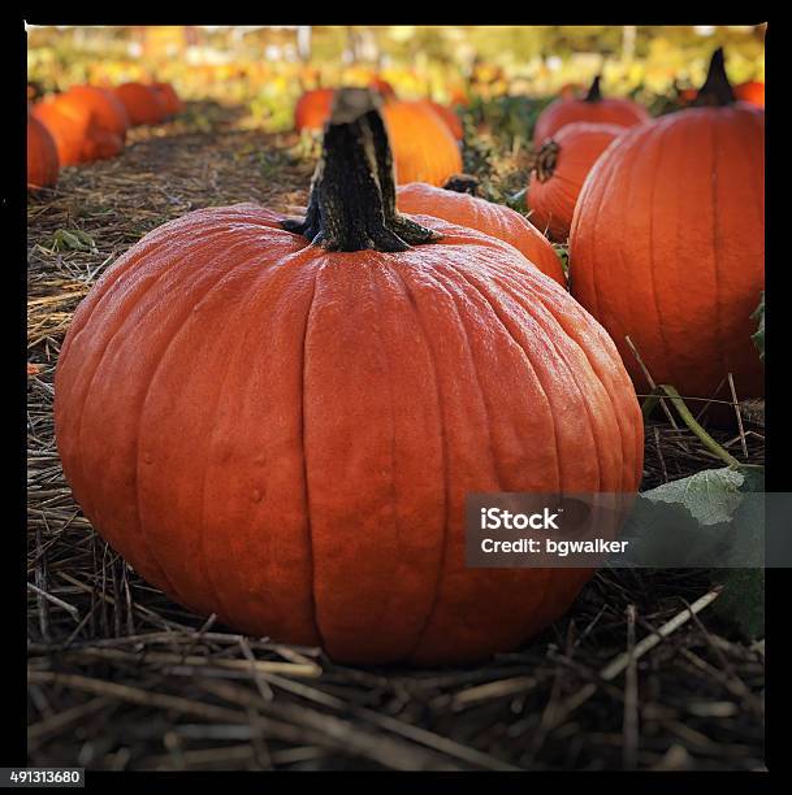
What's the camera depth reading for the pumpkin stem seen at (x=356, y=183)? Answer: 83.7 cm.
I want to know how far the green leaf seen at (x=704, y=494) is from the camera. Answer: 88.5 cm.
depth from camera for the large orange pumpkin seen at (x=336, y=413) Answer: 77.5 cm.
What distance is there between the pumpkin stem seen at (x=356, y=183) and the surface at (x=411, y=618)? Answer: 24.8 cm.
How far back from the lens is the surface at (x=411, y=618)? Answer: 80.1 cm.
If I'm looking through this camera, how far away is the surface at (x=219, y=320)? Answer: 80.9 cm.
How far back from the lens is the surface at (x=558, y=570)? Answer: 81.9 cm.
